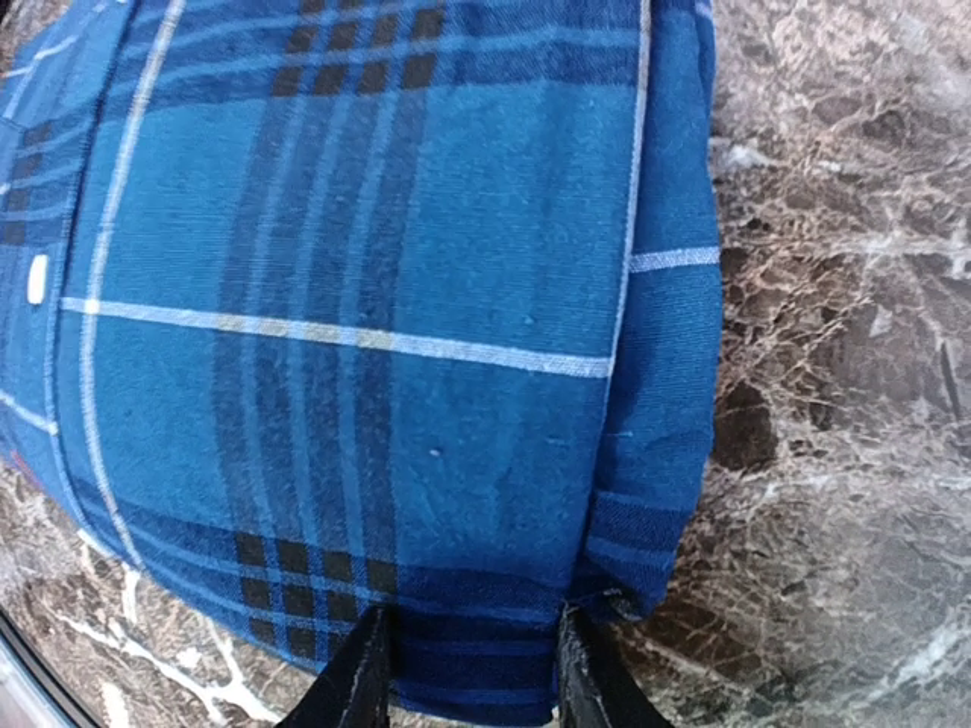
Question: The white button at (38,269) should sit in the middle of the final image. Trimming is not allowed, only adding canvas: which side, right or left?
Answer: left

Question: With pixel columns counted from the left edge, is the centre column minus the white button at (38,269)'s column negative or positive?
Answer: positive

